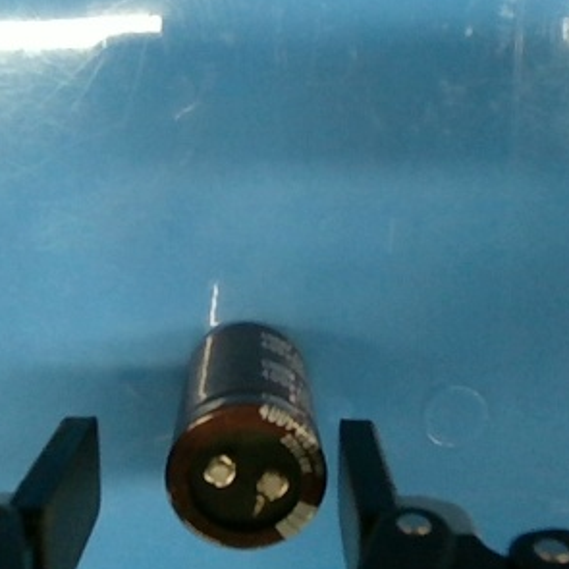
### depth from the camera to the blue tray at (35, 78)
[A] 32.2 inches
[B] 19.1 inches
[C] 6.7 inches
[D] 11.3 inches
C

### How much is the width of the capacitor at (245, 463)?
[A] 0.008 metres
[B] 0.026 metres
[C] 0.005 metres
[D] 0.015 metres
B

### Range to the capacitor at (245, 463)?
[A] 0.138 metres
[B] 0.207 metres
A

